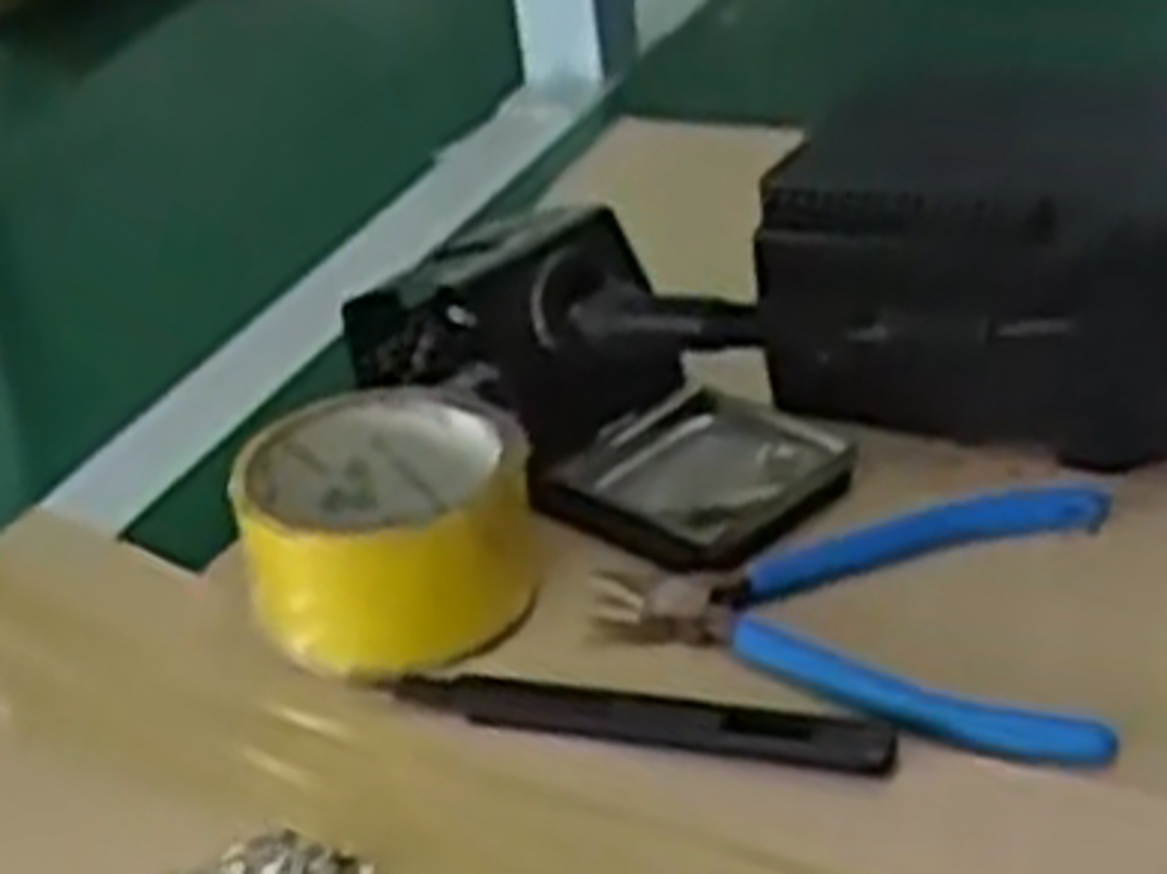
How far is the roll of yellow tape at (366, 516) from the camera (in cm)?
61.5
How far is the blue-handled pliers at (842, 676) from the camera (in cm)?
57.3
